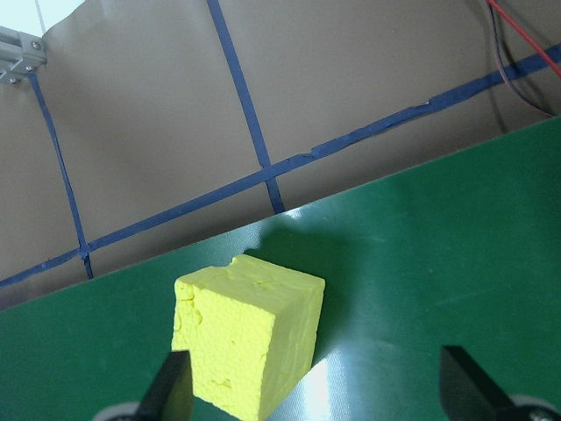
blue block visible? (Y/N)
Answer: N
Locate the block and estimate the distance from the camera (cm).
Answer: column 251, row 346, 20.3 cm
